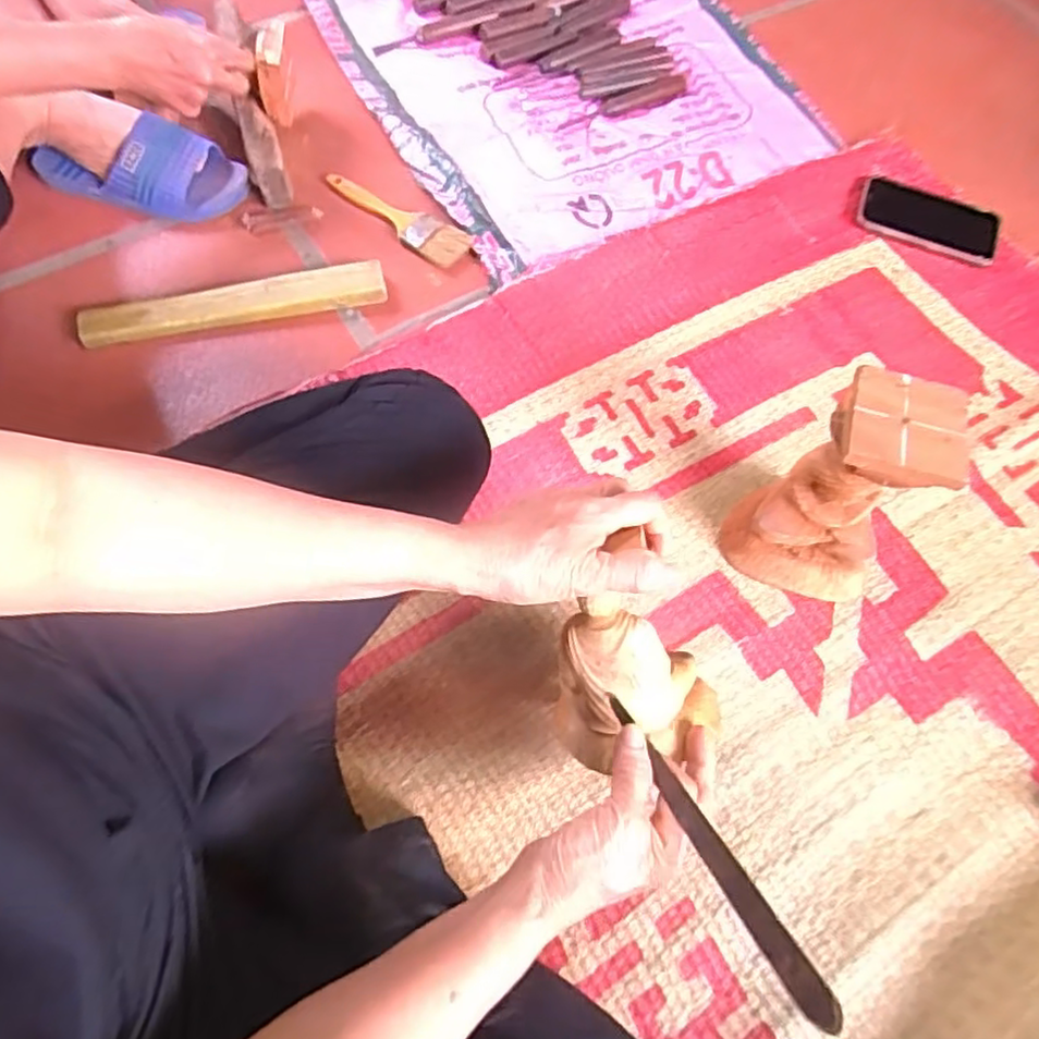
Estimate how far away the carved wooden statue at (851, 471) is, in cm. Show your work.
Edge pixels: (947, 386), (770, 586)
Physical span across the view ≈ 20.8 cm
Apparent span = √((947 - 770)² + (586 - 386)²) = 267 px
Focal length ≈ 720 px
Distance = focal length × physical span / apparent span = 720 × 20.8 / 267 = 56.1 cm
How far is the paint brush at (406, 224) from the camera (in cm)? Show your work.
Edge pixels: (325, 177), (466, 256)
Physical span across the view ≈ 17.0 cm
Apparent span = √((466 - 325)² + (256 - 177)²) = 162 px
Distance = focal length × physical span / apparent span = 720 × 17.0 / 162 = 75.6 cm
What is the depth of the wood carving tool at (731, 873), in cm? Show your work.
Edge pixels: (652, 770), (839, 1034)
Physical span across the view ≈ 18.1 cm
Apparent span = √((839 - 652)² + (1034 - 770)²) = 324 px
Distance = focal length × physical span / apparent span = 720 × 18.1 / 324 = 40.2 cm
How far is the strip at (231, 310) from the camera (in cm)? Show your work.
Edge pixels: (74, 327), (384, 280)
Physical span across the view ≈ 30.5 cm
Apparent span = √((384 - 74)² + (327 - 280)²) = 314 px
Distance = focal length × physical span / apparent span = 720 × 30.5 / 314 = 69.9 cm
